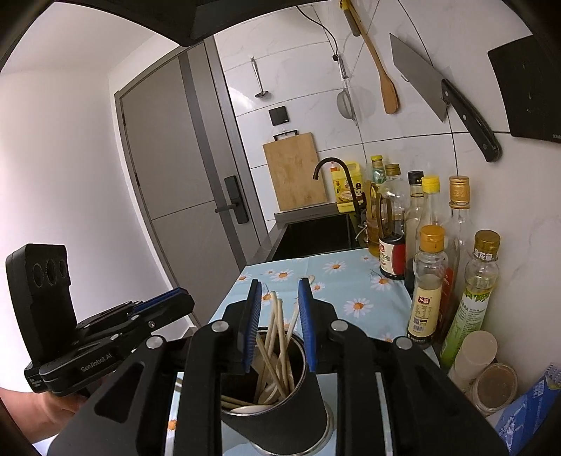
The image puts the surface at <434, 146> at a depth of 28.2 centimeters.
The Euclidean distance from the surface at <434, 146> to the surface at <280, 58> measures 98.0 centimeters.
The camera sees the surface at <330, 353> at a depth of 7.2 centimeters.
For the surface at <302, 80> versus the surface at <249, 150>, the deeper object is the surface at <249, 150>.
